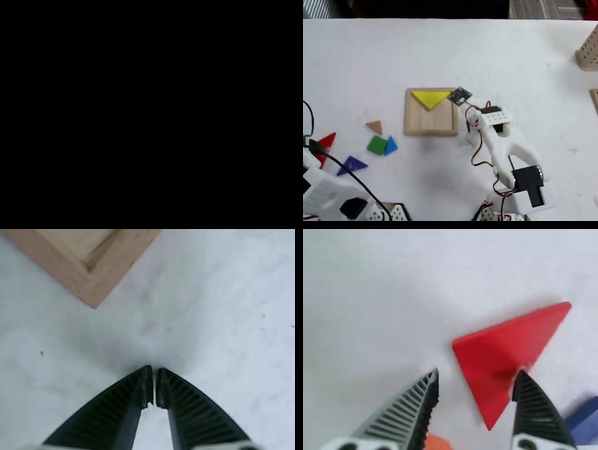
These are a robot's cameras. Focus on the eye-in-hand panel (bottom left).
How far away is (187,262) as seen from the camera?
3.86 inches

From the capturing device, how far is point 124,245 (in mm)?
89

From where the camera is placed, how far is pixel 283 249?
0.09 metres

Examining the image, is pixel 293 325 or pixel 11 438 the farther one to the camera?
pixel 11 438

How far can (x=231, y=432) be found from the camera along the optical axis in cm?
8.1

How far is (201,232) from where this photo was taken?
94mm

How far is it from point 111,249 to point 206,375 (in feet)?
0.22

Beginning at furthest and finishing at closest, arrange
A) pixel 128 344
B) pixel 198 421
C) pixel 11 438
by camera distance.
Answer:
pixel 11 438, pixel 128 344, pixel 198 421

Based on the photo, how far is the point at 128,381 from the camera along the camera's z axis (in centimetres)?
10.9

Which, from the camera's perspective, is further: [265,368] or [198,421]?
[265,368]

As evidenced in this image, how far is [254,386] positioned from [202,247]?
6.7 cm

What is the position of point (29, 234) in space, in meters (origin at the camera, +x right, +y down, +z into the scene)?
(-0.040, -0.035, 0.090)

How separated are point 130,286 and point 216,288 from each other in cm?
3.4

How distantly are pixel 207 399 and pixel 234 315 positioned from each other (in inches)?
1.42

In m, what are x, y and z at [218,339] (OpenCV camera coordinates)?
(0.030, 0.000, 0.110)

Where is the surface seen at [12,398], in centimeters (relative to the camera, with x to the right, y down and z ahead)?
(-6.3, 2.8, 12.7)

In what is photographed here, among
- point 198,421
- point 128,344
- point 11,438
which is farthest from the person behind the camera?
point 11,438

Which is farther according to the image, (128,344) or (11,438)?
(11,438)

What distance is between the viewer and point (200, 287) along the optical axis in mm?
101

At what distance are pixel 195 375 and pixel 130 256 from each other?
59mm

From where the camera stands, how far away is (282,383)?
0.12 meters

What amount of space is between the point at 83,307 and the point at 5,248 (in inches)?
1.37

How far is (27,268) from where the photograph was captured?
103 mm
